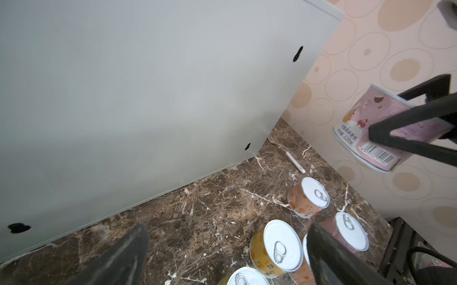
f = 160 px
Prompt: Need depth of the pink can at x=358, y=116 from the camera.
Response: About 17.3 centimeters.

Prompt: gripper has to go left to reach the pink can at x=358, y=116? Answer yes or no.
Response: no

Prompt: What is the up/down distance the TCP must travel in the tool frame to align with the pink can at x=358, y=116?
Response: You need 3.4 centimeters up.

